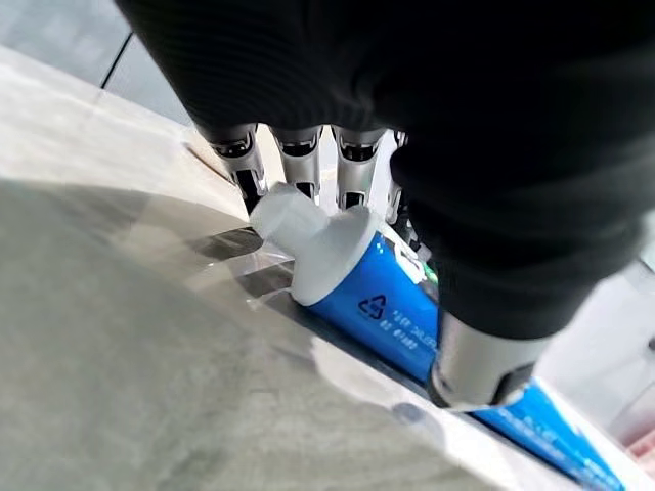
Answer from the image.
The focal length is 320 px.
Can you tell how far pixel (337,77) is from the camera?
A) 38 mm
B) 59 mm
B
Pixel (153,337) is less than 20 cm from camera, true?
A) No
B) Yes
B
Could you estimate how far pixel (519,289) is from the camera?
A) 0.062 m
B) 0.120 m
A
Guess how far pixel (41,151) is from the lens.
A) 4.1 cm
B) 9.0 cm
B
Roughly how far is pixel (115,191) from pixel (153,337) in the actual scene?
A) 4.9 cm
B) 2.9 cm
A
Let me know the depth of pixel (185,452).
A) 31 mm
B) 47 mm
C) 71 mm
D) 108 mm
C
